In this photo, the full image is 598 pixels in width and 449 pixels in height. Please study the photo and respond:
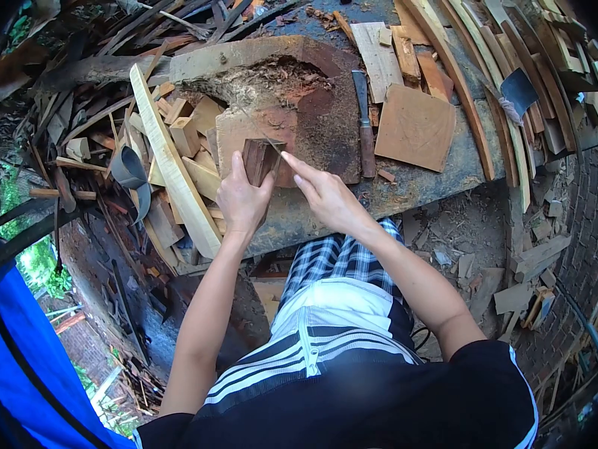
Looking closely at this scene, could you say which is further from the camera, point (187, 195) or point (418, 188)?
point (187, 195)

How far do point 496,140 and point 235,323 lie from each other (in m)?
2.095

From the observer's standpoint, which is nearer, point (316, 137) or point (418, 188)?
point (316, 137)

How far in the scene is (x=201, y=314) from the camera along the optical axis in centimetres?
29.1

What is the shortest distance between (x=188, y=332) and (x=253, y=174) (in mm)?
260

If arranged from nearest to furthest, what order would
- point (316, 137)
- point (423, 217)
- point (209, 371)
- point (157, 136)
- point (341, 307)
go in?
point (209, 371)
point (341, 307)
point (316, 137)
point (157, 136)
point (423, 217)

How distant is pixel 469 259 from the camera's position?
1.154 metres

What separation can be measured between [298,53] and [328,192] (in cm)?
28.7

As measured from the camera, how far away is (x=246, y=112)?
41.5 cm

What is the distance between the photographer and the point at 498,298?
3.541ft

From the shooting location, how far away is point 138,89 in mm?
447

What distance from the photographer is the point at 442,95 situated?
1.340 ft

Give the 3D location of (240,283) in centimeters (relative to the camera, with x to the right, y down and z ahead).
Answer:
(-42.3, 43.0, 160.6)

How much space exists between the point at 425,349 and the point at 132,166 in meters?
0.970

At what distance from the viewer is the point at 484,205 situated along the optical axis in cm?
101.7

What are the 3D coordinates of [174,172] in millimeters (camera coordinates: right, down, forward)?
(-351, -147, 569)

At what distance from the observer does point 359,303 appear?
0.353m

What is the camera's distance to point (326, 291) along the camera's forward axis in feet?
1.249

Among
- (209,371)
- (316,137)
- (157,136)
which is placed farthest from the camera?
(157,136)

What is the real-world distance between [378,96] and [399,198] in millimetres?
266

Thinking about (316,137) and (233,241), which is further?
(316,137)

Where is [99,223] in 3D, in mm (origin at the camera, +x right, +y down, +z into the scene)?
(-2370, -18, 1958)

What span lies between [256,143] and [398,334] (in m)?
0.365
